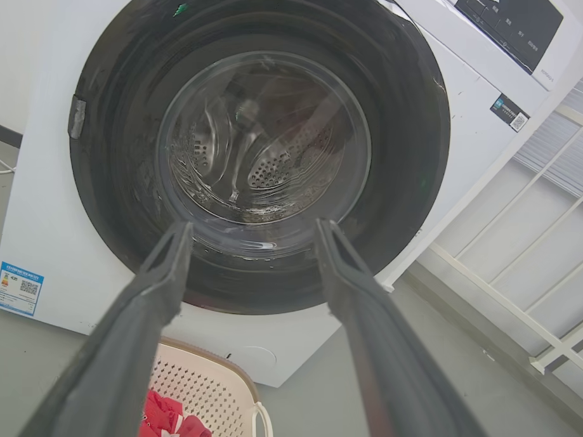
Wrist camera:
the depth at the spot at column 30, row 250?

45.3 cm

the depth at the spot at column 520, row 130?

48.1 cm

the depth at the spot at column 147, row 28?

31.3 cm

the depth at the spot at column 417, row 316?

154.4 cm

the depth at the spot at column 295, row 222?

55.0 cm

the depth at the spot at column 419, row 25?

38.2 cm

